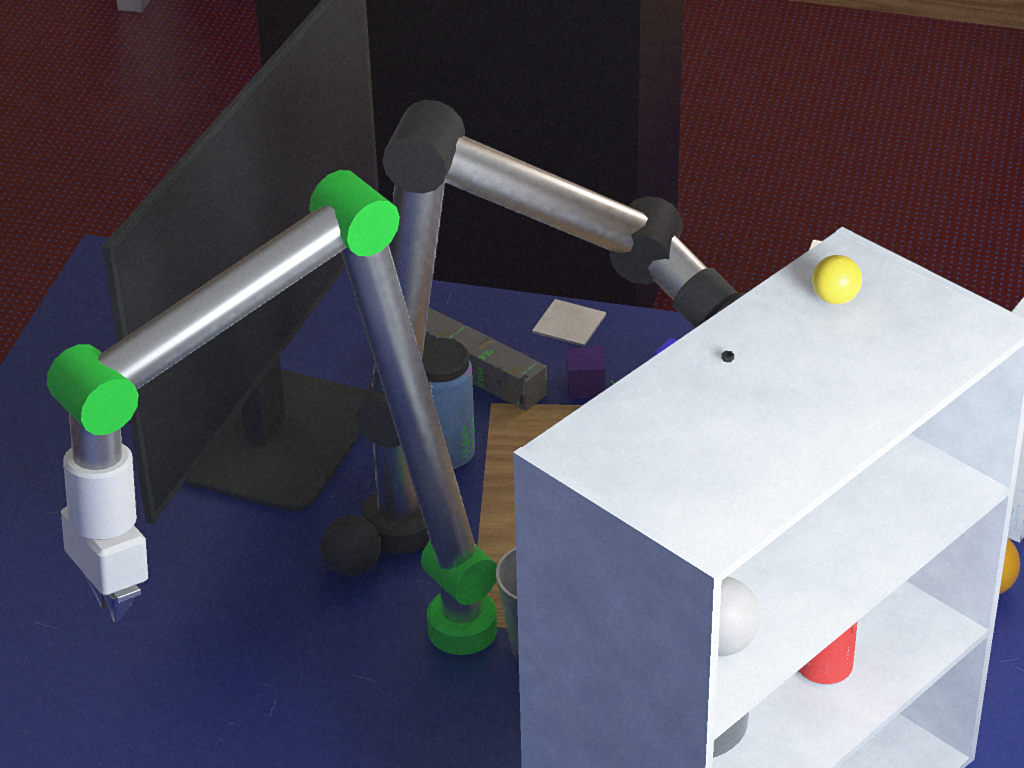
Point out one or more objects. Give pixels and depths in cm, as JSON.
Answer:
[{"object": "cube", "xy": [585, 372], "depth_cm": 283.8}, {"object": "monitor", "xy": [215, 229], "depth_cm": 251.4}]

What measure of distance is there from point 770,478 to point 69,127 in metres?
3.137

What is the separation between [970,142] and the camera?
470.3cm

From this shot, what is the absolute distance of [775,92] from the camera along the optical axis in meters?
4.856

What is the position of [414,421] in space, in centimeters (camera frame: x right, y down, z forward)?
(-9.3, 3.6, 231.6)

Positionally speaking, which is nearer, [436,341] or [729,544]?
[729,544]

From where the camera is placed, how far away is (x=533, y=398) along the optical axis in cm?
284.6

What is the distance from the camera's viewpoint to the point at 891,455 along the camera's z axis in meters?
2.215

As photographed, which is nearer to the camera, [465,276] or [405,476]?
[405,476]

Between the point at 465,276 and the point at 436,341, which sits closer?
the point at 436,341

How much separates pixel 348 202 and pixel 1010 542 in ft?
2.865

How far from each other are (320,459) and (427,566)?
317 millimetres

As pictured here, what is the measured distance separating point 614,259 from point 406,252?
0.233 m

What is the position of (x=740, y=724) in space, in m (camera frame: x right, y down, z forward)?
(0.205, 0.306, 2.173)

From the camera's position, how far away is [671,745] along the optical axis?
78.50 inches

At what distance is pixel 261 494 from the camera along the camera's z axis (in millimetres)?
2728

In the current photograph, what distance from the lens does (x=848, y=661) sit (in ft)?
7.306

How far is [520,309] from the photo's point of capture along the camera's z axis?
9.836 feet
